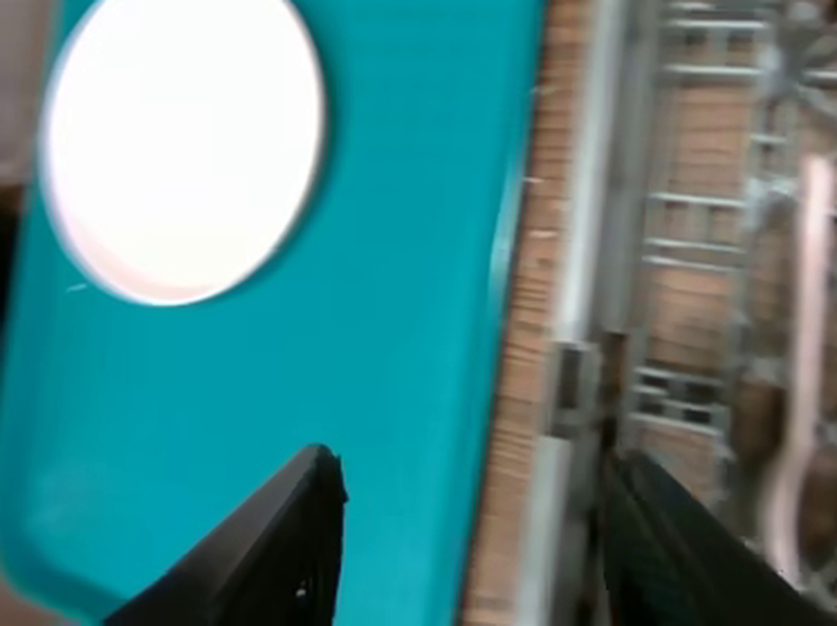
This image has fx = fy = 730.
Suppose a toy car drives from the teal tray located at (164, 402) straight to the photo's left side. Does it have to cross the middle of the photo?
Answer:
no
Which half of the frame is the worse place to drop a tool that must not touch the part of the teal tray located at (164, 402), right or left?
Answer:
left
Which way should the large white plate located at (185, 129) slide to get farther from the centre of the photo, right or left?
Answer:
left
